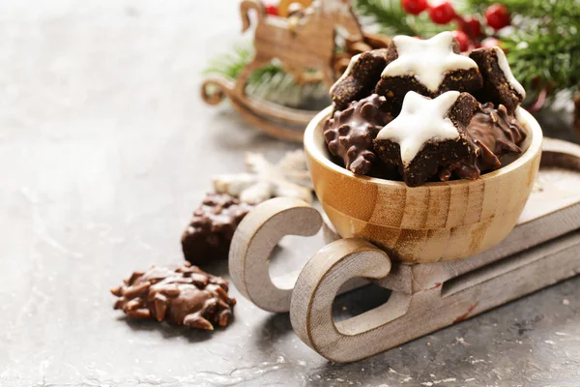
**What does the pile of cookies in bowl at <424, 150> measure across?
A: 4.5 cm
B: 9.9 cm**
B

**How big is the bowl rim at <402, 184> along its longest side?
A: 10.5 cm
B: 3.2 cm
C: 5.8 cm
D: 1.8 cm**
A

**Please tell me the depth of the wooden bowl at <425, 204> as seen from the camera.
A: 51.7 cm
B: 97.6 cm**
A

**How far is the chocolate cookie at <176, 297> located from the pile of cookies in bowl at <424, 150>?
A: 29.7 cm
B: 14.8 cm
C: 20.9 cm**
B

**Estimate, in the real 3D scene, the distance from the iced star cookie at <427, 69> to the bowl rim at <402, 184>.
A: 4.0 cm
B: 7.8 cm
C: 5.6 cm
D: 11.0 cm**
C

**How long does the chocolate cookie at <176, 297> measure from end to end?
A: 8.7 cm
B: 5.9 cm**
B

**What is the distance between the camera and the bowl rim at <402, 184>?
A: 51.5 cm
B: 102.0 cm
C: 13.2 cm
D: 26.0 cm**
A

